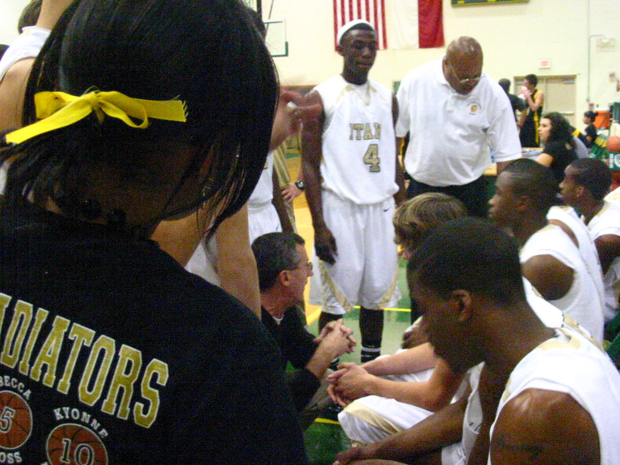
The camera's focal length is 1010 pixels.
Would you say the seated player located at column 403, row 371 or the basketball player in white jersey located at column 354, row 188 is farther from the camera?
basketball player in white jersey
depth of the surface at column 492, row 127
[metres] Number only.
5.28
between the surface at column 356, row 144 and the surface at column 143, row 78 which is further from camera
surface at column 356, row 144
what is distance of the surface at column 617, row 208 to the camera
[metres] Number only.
4.71
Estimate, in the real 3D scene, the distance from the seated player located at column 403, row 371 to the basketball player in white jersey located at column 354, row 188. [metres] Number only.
1.21
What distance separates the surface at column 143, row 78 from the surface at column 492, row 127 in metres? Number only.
3.34
